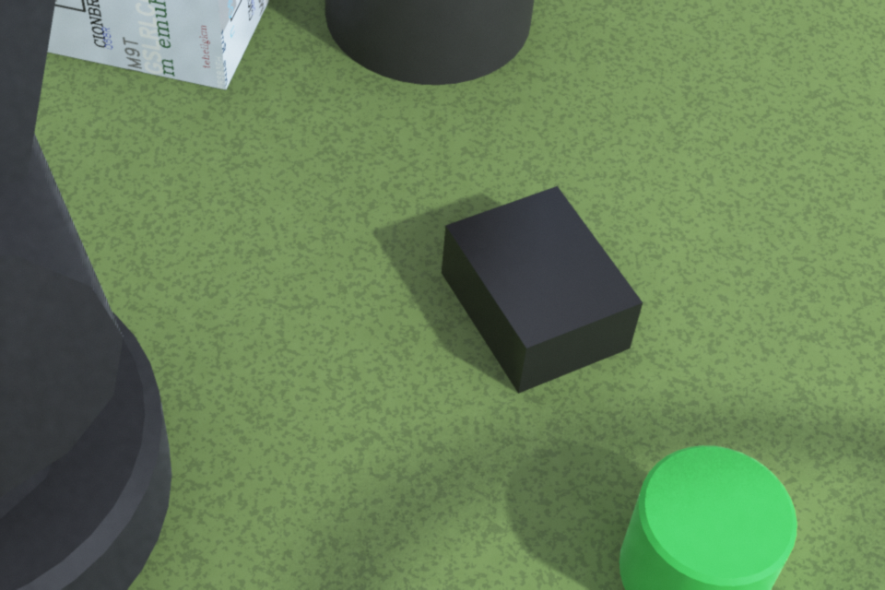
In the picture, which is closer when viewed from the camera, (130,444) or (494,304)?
(130,444)

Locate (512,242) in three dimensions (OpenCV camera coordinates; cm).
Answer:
(2.1, -1.6, 42.3)

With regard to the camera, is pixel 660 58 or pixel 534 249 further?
pixel 660 58

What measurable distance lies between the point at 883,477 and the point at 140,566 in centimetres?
21.1

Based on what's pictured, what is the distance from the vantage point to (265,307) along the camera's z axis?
0.43 meters

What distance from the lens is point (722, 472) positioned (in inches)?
14.36

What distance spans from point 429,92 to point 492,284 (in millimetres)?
107

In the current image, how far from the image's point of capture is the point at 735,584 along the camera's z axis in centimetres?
34.7

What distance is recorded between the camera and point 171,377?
414 millimetres

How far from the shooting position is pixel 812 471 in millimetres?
407

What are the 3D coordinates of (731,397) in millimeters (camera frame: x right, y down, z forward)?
(86, 31, 421)

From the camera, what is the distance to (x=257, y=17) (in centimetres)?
50.7

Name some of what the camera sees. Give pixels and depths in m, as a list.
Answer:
- block (539, 288): 0.413 m

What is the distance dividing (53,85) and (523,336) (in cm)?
19.7

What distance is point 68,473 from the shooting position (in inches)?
13.89

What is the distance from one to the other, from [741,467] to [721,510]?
0.01 m

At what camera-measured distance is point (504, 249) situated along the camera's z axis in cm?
42.1

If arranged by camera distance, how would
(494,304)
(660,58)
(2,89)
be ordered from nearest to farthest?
(2,89)
(494,304)
(660,58)
